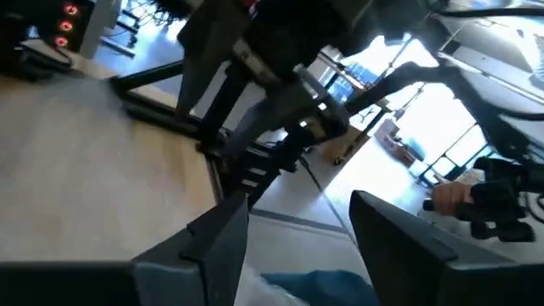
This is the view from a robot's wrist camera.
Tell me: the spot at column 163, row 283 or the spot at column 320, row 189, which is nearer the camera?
The spot at column 163, row 283
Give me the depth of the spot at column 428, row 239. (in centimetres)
About 6.7 cm
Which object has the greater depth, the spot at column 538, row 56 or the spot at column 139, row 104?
The spot at column 538, row 56
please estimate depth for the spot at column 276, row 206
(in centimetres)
About 207.6 cm
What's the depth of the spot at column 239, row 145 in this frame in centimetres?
About 21.1 cm
